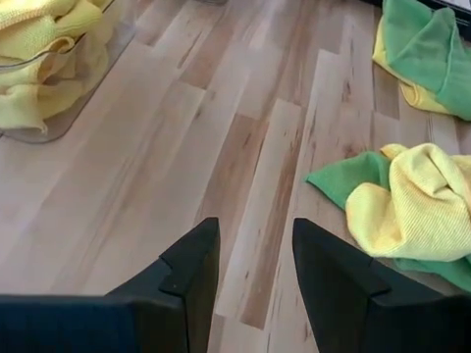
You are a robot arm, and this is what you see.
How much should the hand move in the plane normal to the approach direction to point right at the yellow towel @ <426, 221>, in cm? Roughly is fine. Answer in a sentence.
To center the yellow towel @ <426, 221> on the tool axis, the gripper moves 17 cm right and 8 cm down.
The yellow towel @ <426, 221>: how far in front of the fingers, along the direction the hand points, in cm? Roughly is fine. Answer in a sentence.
Measured along the approach axis, the fingertips are short of the yellow towel @ <426, 221> by 16 cm.
